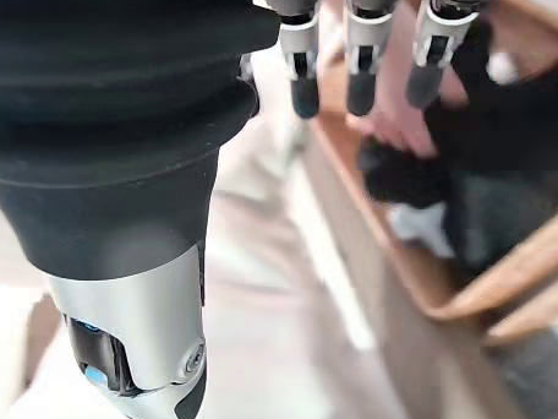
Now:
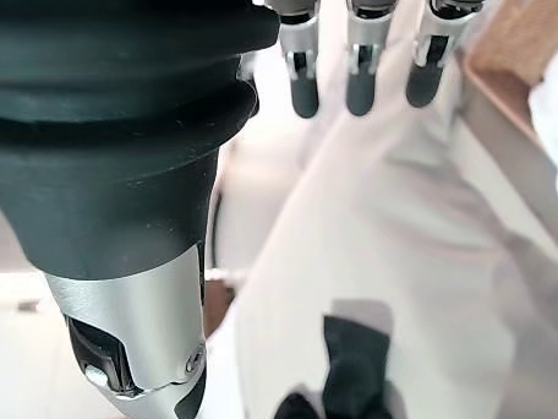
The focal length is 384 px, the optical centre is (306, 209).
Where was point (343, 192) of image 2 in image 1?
hidden
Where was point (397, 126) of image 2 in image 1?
[231, 164]
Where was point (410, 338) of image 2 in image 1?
hidden
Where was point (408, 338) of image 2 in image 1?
hidden
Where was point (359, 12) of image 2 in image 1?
on the gripper
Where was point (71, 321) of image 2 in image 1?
on the gripper
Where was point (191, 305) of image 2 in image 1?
on the gripper
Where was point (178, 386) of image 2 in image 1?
on the gripper
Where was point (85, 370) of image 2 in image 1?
on the gripper
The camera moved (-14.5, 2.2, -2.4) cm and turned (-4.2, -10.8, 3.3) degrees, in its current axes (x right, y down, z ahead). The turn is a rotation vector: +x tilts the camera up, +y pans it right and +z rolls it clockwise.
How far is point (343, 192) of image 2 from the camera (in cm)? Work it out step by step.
In image 1: hidden, so can't triangulate
Depth ≈ 55.4 cm
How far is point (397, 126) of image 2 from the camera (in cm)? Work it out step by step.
In image 1: (231, 164)
Lens distortion: small
With the camera's turn undone = (231, 164) rotated by (4.2, 10.8, -3.3) degrees = (301, 139)
Disparity in x = 301 − 397 = -96 px
Pixels from centre = 301 − 306 = -5 px
Depth = (focal length × move right − pixels from centre × move ahead) ÷ disparity = (384 × (-14.5) − (-5) × (-2.4)) ÷ (-96) = (-5568 − 12) ÷ (-96) = -5580 ÷ (-96) = 58.1 cm
